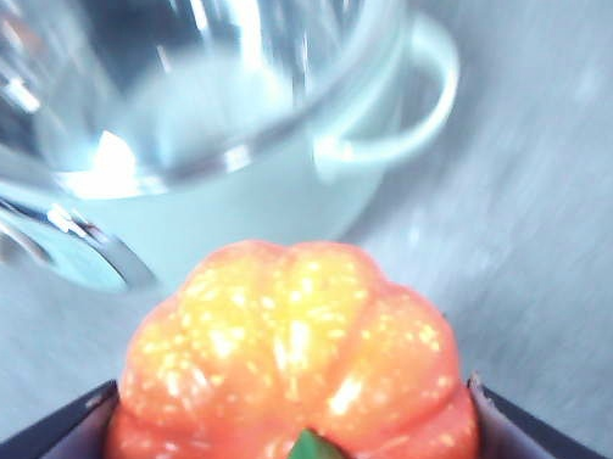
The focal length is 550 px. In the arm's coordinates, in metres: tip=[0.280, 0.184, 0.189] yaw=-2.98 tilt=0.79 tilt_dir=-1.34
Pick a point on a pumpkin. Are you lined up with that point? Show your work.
Pumpkin: pixel (289, 407)
Where the gripper would land if it went straight down: (292, 395)
Gap right in the image: about 0.002 m
Gap up in the image: about -0.009 m
Image right, in the arm's axes = (cos(yaw), sin(yaw)) = (cos(-2.98), sin(-2.98)) = (-0.987, -0.161)
Image up, in the arm's axes = (-sin(yaw), cos(yaw)) = (0.161, -0.987)
Move = gap right * image right + gap up * image up = 0.002 * (-0.987, -0.161) + (-0.009) * (0.161, -0.987) = (-0.003, 0.009) m
New position = tip + move = (0.280, 0.184) + (-0.003, 0.009) = (0.277, 0.193) m
Distance to move = sqrt((-0.003)^2 + 0.009^2) = 0.009 m
Lined up (within 0.02 m)? 0.009 < 0.02, so yes
